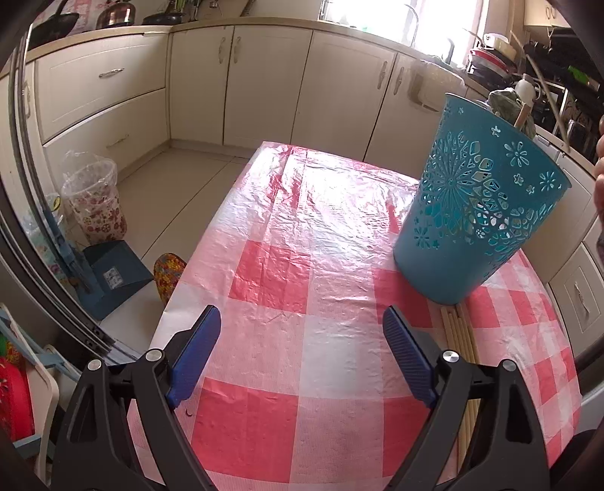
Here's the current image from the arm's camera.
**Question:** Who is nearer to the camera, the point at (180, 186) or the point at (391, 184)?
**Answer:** That would be the point at (391, 184).

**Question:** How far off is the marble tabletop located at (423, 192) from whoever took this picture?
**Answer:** I can't tell, because I don't see any marble tabletop.

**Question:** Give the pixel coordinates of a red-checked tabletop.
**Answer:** (294, 233)

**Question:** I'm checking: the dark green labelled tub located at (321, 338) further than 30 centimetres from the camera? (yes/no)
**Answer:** I don't see any dark green labelled tub in this image.

